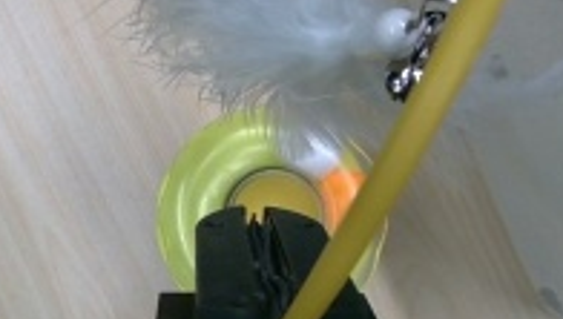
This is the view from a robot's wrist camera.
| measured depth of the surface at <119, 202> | 37 cm. |
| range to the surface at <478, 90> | 33 cm. |
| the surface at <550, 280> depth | 36 cm. |
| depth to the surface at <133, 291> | 37 cm. |
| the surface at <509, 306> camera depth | 39 cm. |
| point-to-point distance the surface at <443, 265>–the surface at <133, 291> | 19 cm. |
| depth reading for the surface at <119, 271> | 37 cm. |
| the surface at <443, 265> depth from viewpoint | 39 cm. |
